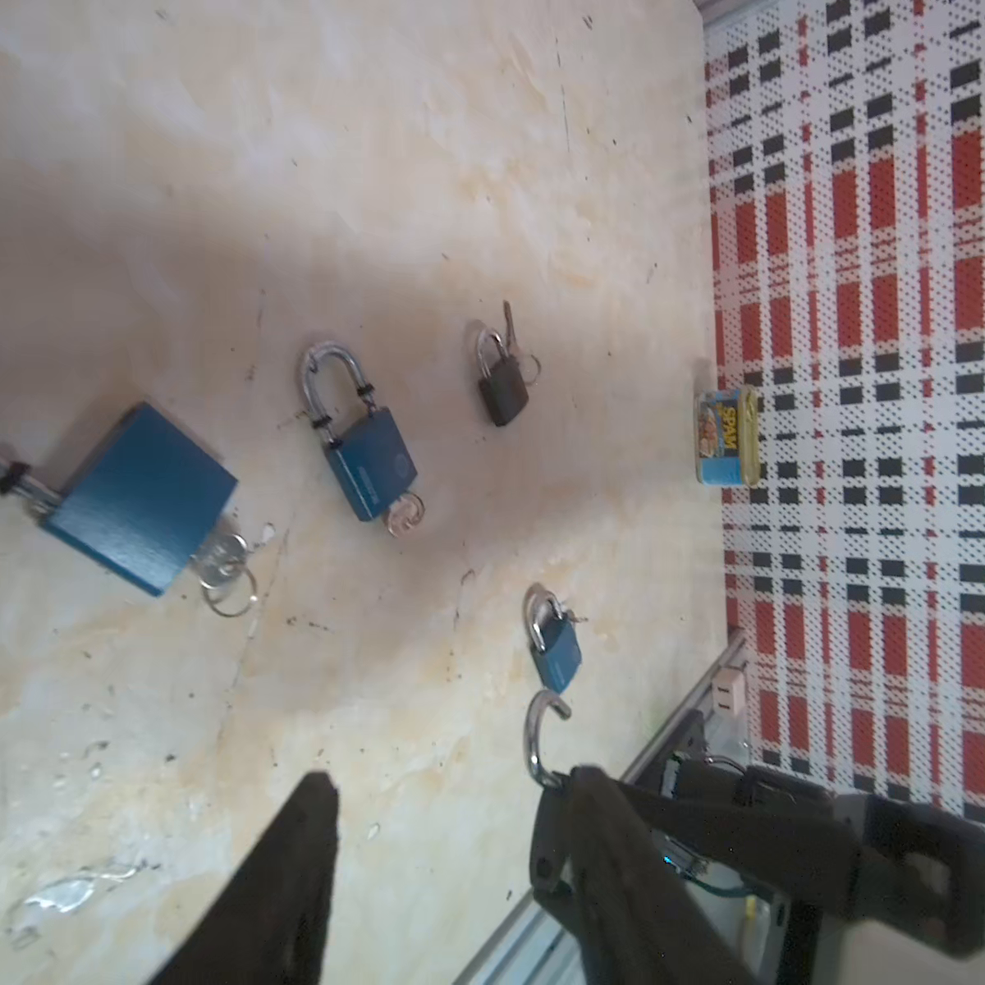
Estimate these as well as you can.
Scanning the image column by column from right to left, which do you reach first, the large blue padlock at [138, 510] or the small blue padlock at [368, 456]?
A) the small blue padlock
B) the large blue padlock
A

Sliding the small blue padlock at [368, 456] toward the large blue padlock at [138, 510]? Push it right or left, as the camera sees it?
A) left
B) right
A

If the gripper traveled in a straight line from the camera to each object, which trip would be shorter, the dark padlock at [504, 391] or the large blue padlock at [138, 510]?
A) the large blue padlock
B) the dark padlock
A

